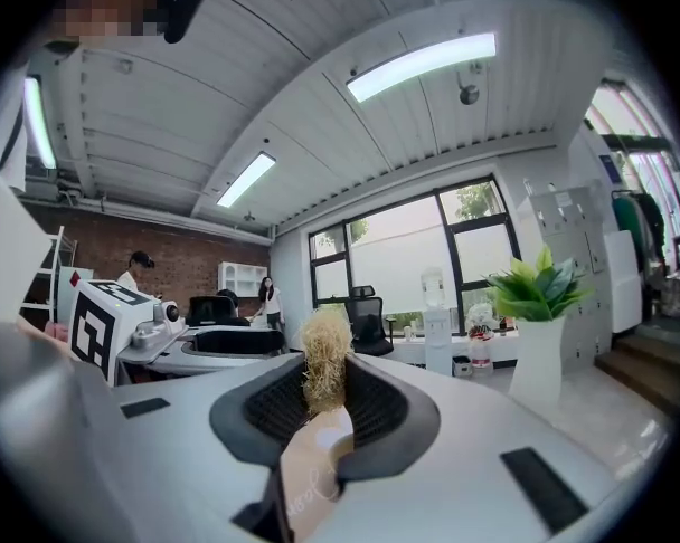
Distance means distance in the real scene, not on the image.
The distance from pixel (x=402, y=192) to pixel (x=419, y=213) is 1.5ft.
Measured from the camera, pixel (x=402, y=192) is 8.0ft away.
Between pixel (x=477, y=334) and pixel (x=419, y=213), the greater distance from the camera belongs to pixel (x=419, y=213).
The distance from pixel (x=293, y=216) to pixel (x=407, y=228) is 7.5ft.
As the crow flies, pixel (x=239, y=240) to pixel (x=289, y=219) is 3.9ft.
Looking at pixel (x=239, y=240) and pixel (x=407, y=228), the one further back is pixel (x=239, y=240).
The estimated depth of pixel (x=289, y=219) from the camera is 11.5ft.
